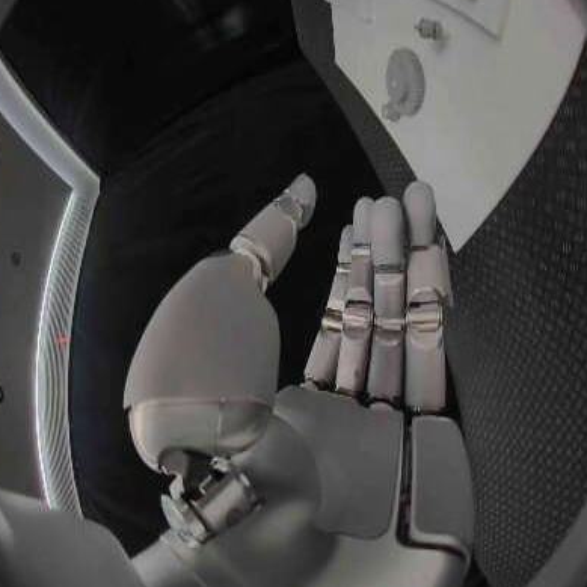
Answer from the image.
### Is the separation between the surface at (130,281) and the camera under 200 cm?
yep

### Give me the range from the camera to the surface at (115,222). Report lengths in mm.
around 1219 mm

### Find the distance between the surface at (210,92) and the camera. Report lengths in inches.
around 48.6 in

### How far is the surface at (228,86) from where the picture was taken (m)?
around 1.240 m

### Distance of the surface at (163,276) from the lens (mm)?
around 969 mm

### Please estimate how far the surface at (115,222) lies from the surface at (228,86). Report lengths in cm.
around 123.0 cm

